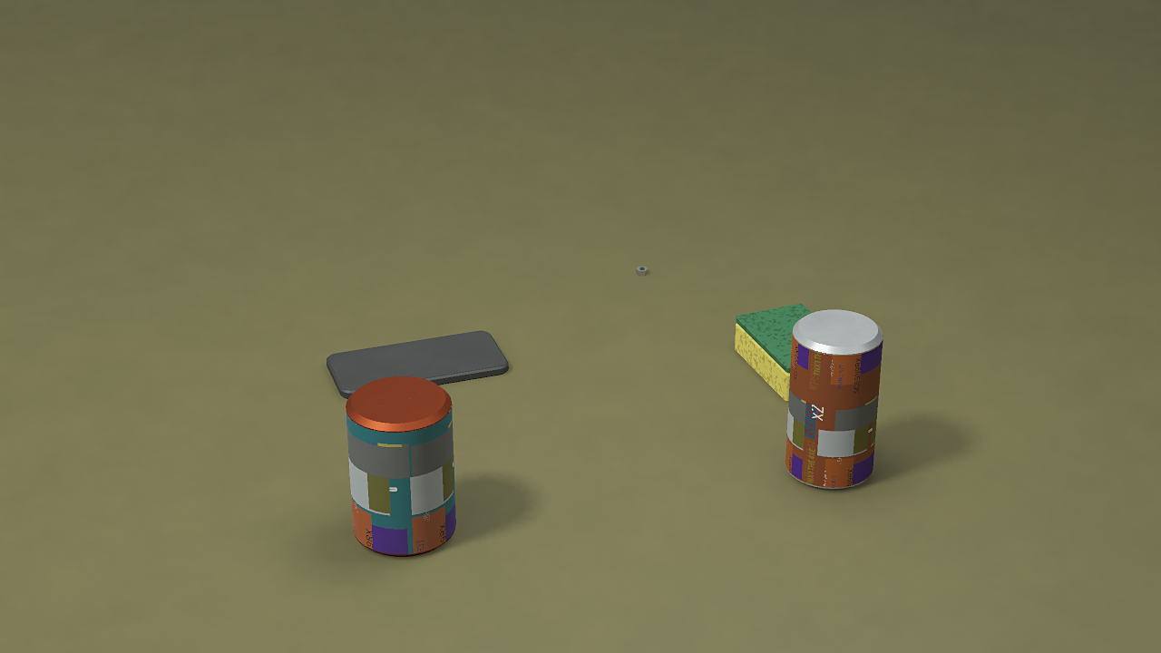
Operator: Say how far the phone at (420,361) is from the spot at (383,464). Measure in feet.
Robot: 0.9
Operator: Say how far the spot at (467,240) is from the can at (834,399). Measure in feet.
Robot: 1.7
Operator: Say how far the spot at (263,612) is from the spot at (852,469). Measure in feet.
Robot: 1.5
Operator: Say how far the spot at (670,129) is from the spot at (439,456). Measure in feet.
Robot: 2.6
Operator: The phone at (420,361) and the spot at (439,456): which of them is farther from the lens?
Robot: phone at (420,361)
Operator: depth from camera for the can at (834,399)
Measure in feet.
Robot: 4.9
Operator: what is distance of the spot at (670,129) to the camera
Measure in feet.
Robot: 7.1
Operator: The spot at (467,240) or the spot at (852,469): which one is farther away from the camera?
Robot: spot at (467,240)
